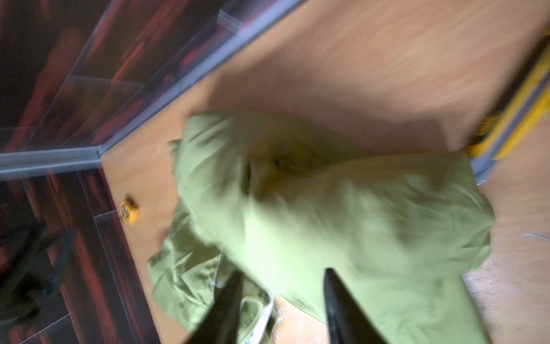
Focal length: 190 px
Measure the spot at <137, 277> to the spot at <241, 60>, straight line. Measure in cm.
80.4 cm.
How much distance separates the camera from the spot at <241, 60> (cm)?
32.4 cm.
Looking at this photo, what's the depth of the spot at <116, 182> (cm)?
60.8 cm.
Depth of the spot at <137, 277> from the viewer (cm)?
70.0 cm.
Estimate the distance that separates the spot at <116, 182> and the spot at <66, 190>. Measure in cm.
14.7 cm.
